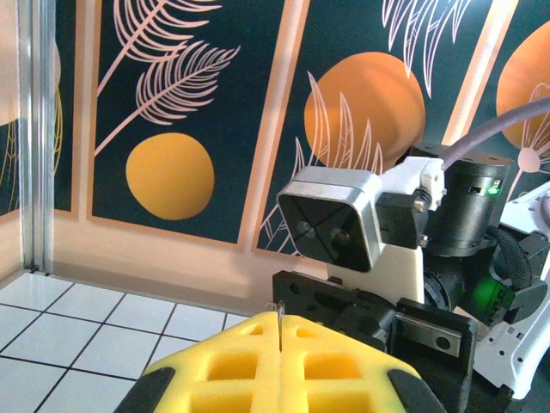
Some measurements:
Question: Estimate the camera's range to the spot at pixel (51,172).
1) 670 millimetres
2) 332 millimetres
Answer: 1

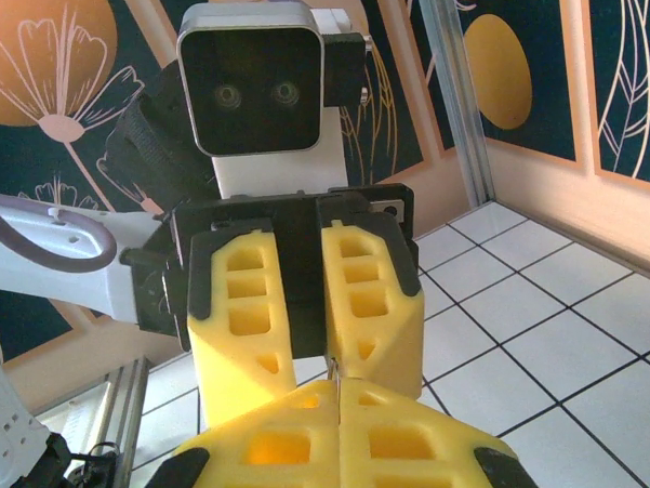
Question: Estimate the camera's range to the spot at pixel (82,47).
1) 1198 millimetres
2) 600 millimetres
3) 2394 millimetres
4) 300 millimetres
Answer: 2

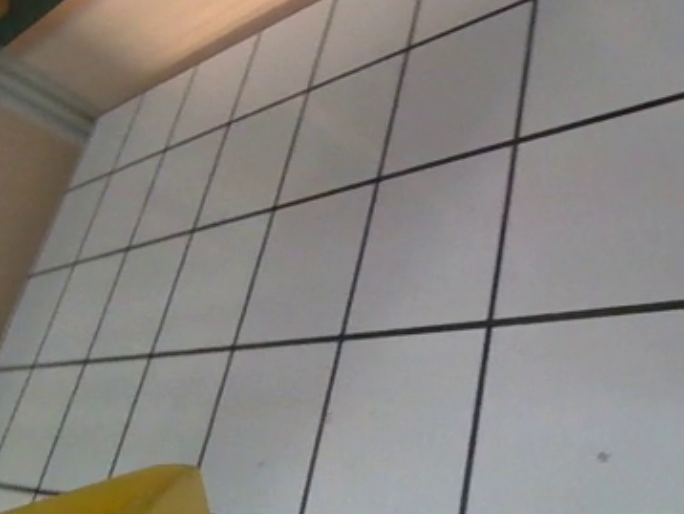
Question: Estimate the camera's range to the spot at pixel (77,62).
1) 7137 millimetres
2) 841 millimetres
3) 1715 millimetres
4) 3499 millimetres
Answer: 2

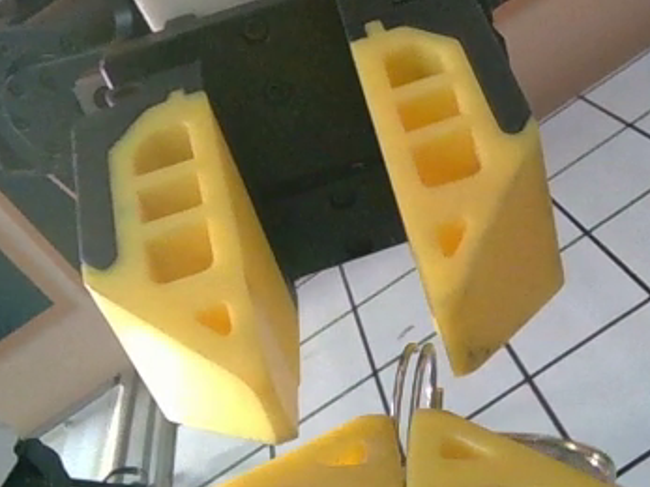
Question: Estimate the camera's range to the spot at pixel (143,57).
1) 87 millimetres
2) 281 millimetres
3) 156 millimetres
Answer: 3

